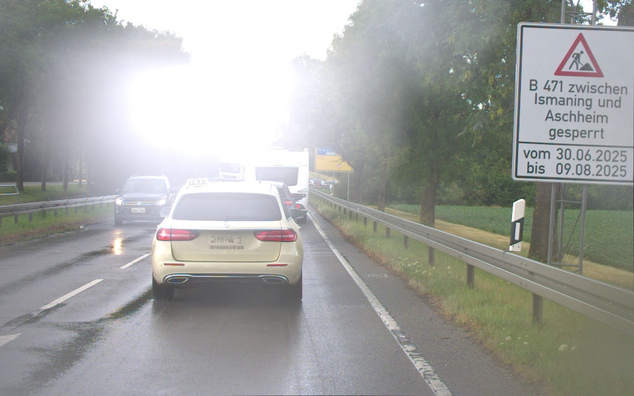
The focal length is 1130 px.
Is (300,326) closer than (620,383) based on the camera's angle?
No

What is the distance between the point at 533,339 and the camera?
10084 mm

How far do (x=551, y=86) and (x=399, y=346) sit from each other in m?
8.68

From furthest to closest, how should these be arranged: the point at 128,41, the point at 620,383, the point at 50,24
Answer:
the point at 128,41 > the point at 50,24 > the point at 620,383

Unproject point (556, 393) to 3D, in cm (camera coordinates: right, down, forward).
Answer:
(168, 138, 788)

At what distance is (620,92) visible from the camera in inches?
702

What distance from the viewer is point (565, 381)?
785 cm

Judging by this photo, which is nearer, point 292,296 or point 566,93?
point 292,296

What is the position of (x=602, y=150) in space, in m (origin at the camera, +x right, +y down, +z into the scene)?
(4.54, -0.68, 17.86)

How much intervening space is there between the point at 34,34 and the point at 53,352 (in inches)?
2096

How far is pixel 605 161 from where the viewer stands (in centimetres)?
1783

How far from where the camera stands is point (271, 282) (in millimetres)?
12869

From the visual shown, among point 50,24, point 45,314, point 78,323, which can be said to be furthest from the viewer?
point 50,24

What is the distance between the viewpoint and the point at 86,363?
922cm

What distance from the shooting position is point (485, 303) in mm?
13272

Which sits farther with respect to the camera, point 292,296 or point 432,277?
point 432,277

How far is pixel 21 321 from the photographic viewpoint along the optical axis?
39.1 ft

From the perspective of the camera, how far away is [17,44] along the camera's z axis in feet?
165

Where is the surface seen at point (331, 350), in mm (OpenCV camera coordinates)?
(142, 1384, 10033)

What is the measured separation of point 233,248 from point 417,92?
1109 inches

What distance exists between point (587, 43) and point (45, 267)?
377 inches

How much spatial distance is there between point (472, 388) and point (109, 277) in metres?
10.00

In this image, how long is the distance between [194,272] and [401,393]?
5204mm
